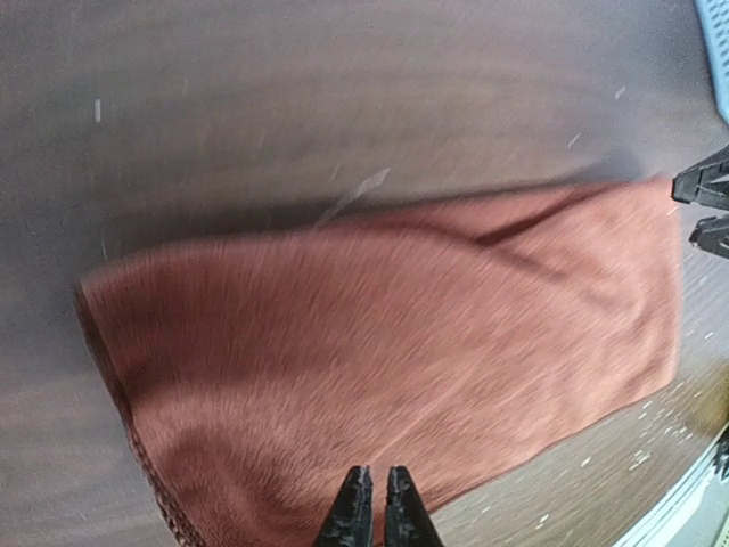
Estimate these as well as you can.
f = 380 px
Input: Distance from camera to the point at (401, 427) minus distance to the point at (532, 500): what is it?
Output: around -4.4 centimeters
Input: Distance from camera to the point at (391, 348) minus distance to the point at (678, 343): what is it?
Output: around -10.5 centimeters
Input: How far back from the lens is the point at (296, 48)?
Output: around 13.5 centimeters
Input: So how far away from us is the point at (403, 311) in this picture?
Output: around 15.7 centimeters
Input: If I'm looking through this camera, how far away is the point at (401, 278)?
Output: around 15.5 centimeters
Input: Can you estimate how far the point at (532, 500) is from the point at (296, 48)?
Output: around 28.4 centimeters
